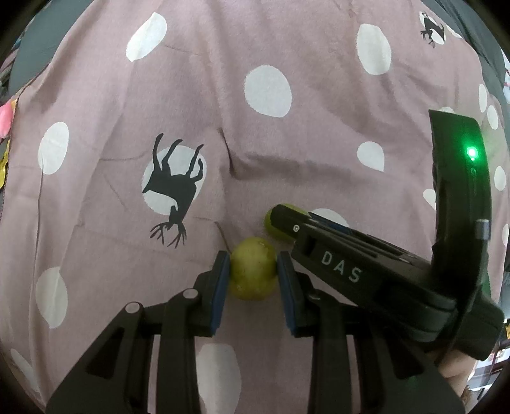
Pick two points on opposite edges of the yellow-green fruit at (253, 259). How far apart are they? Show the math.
Actual size ≈ 4.2 cm
Opposite edges: (253, 300), (254, 236)
Size in pixels = √((254 − 253)² + (300 − 236)²) = 64 px
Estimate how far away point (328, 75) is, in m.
0.195
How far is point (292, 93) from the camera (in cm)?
21.2
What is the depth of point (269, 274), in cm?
11.4
